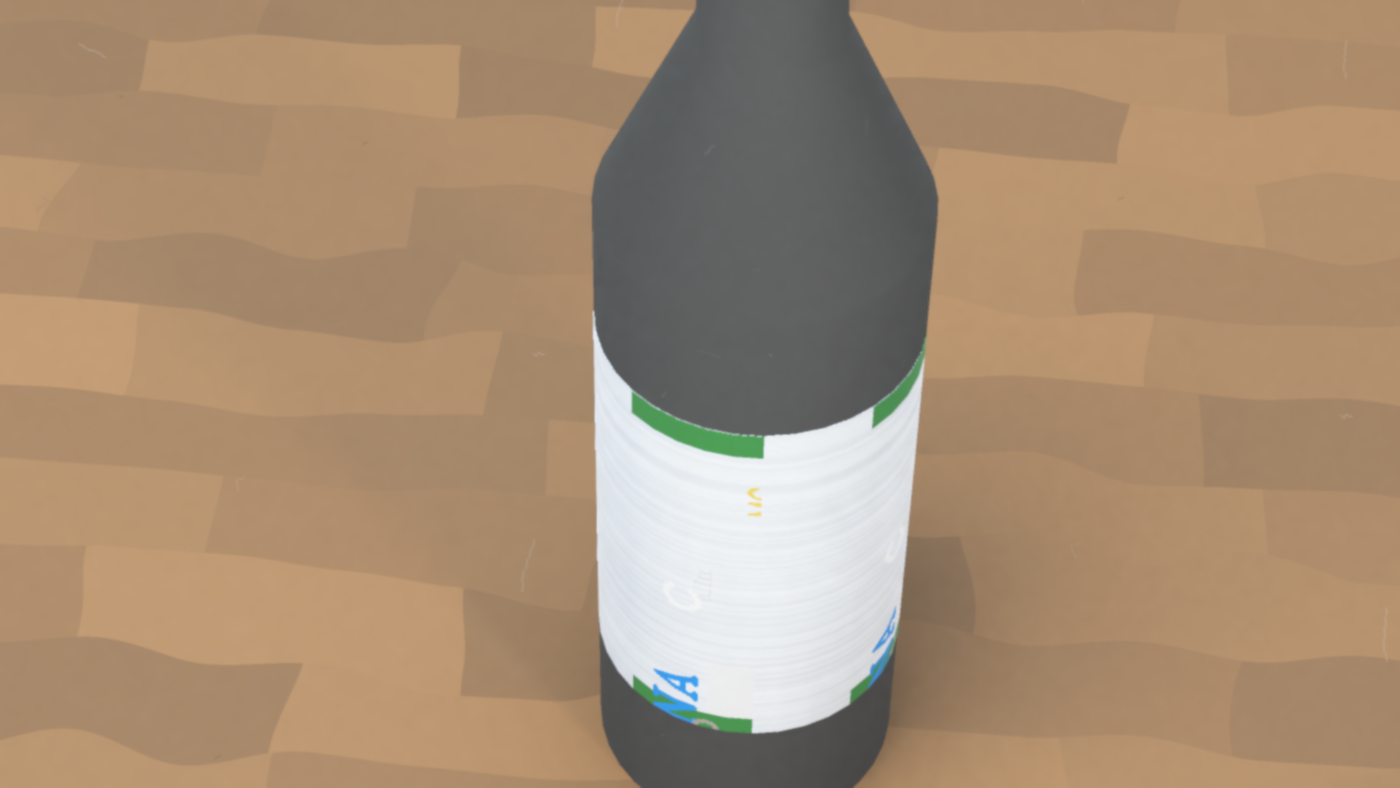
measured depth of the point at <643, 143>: 659 mm
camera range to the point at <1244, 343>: 911 mm
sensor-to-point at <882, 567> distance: 742 mm
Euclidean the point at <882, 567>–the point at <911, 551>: 115 mm
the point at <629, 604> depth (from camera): 751 mm
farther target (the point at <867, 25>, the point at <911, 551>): The point at <867, 25>
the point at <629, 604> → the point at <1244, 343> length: 247 mm
